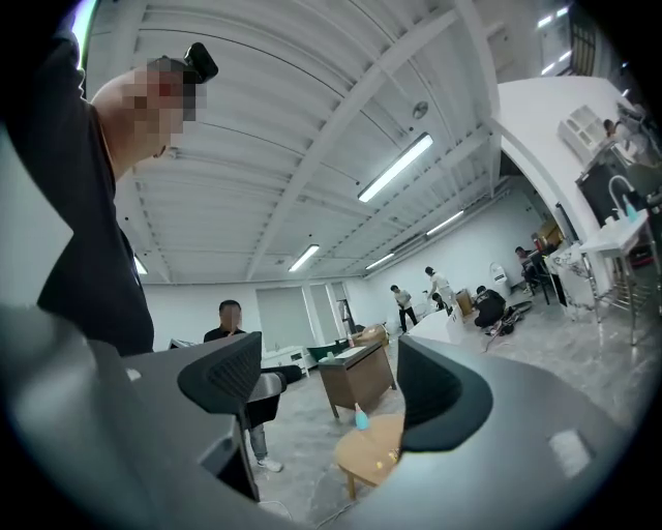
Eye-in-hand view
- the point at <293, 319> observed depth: 4295 mm
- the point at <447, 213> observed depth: 3735 mm
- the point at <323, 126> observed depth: 1279 mm
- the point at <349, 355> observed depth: 1628 mm
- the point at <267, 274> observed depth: 4175 mm
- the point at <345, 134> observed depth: 1425 mm
